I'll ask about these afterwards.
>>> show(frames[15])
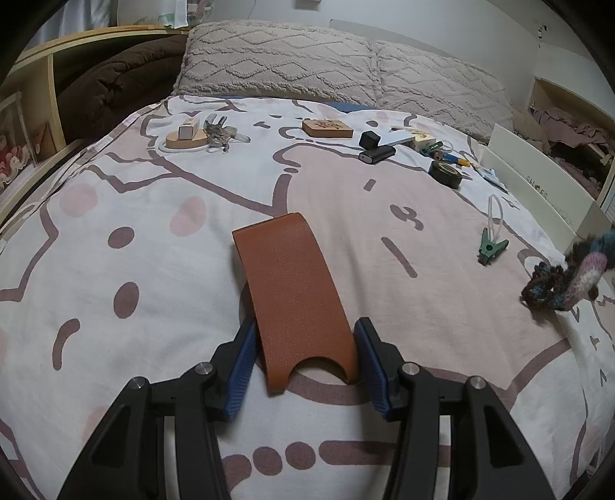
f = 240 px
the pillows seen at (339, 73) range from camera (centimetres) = 54.5
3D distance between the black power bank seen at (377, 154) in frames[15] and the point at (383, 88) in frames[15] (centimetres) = 58.8
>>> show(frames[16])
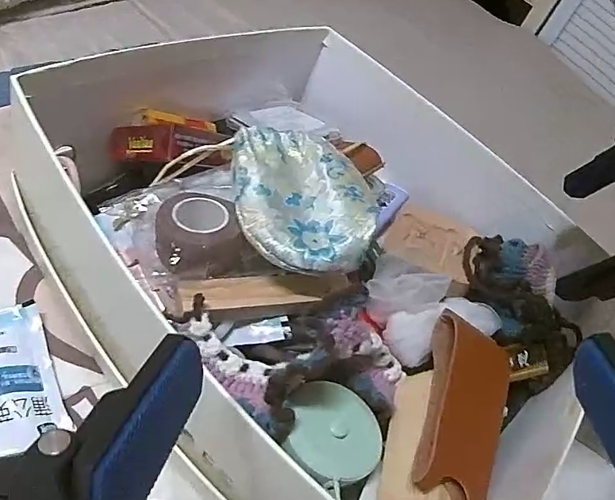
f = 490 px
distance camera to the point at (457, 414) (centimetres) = 20.7
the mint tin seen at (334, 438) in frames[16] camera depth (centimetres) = 20.1
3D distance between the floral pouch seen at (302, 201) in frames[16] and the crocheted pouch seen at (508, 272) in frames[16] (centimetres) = 13.8
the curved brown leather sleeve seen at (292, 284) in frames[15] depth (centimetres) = 11.9
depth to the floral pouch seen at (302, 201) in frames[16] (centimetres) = 25.8
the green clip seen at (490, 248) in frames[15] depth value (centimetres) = 16.7
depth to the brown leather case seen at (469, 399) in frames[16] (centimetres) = 21.5
